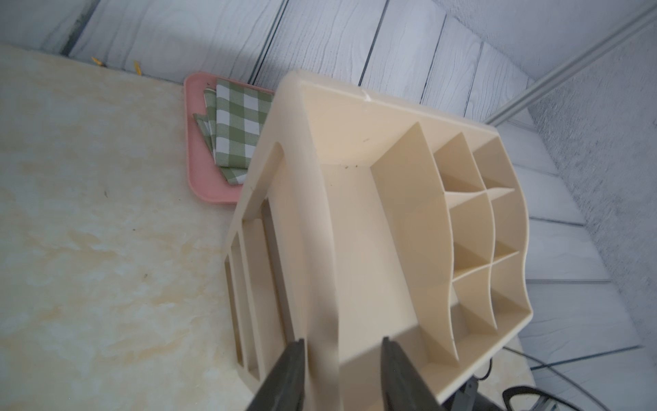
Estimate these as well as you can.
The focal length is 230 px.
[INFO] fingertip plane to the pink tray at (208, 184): 254mm
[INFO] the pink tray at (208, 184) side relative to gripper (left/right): Left
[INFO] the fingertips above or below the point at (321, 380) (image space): Above
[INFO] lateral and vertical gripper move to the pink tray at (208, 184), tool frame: 183mm left, then 23mm down
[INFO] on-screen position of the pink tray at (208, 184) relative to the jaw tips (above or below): Above
